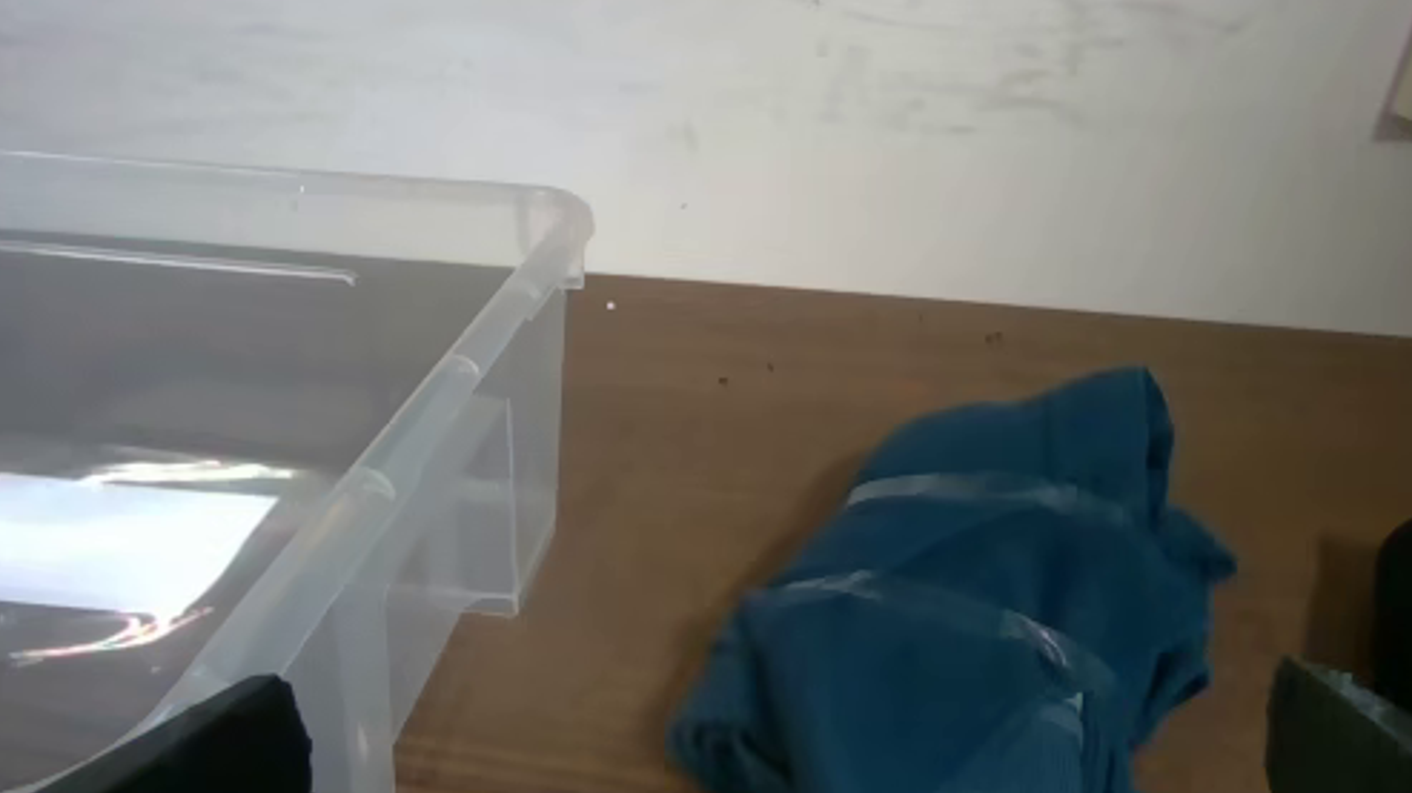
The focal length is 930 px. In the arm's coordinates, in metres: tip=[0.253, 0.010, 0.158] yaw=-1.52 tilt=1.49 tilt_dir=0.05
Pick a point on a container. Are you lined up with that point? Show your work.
Container: at (199, 370)
Where the gripper would land if lowered straight down: below the image
Error right in the image ≈ -0.232 m
Error up in the image ≈ 0.280 m
Image right, in the arm's axes = (cos(yaw), sin(yaw)) = (cos(-1.52), sin(-1.52)) = (0.051, -0.999)
Image up, in the arm's axes = (-sin(yaw), cos(yaw)) = (0.999, 0.051)
Move = error right × image right + error up × image up = -0.232 × (0.051, -0.999) + 0.280 × (0.999, 0.051) = (0.268, 0.246) m
Target = tip + move = (0.253, 0.010) + (0.268, 0.246) = (0.521, 0.256) m
Distance to move = √(0.268² + 0.246²) = 0.364 m
Lined up (within 0.02 m)? 0.364 ≥ 0.02, so no
